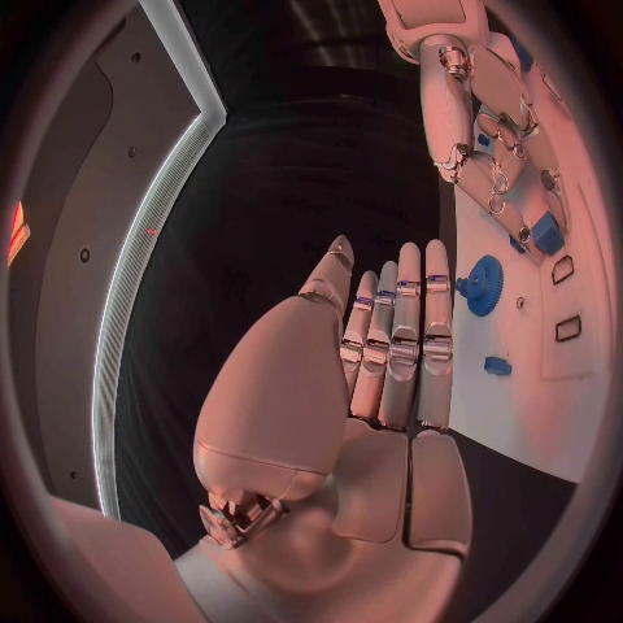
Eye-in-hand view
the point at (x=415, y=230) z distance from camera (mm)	531
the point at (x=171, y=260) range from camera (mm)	850
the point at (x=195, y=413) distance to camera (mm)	620
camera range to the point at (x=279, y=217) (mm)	679
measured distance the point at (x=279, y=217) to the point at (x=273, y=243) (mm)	99
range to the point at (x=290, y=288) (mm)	605
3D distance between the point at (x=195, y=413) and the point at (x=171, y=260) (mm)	737
